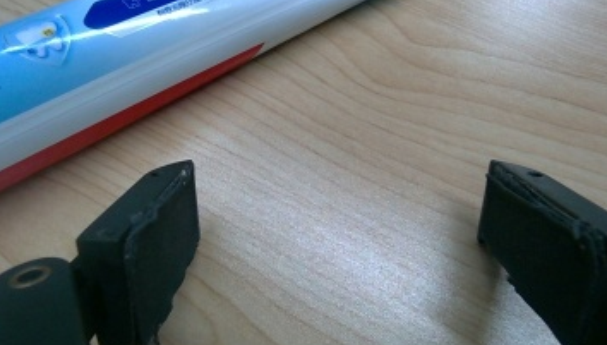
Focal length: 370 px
**Question:** Estimate the camera's range to the tube near (115,50).
**Answer:** 10.1 cm

**Question:** What's the distance to point (508,110) from the camera position?
**Answer:** 12.4 cm

**Question:** Please tell me the depth of point (338,96) as seen from the camera.
**Answer:** 12.7 cm

**Question:** Looking at this photo, what's the depth of point (564,84)?
**Answer:** 12.8 cm

**Question:** From where this photo was taken, how far away is point (307,115)?
**Answer:** 12.4 cm

**Question:** how far is point (566,155) from point (307,115) in real life
**Answer:** 8.3 cm

**Question:** Could you tell me how far apart point (415,236) and the tube near (115,50) really are?
**Answer:** 9.8 cm

**Question:** how far away is point (508,110) from point (338,96)
**Answer:** 5.7 cm

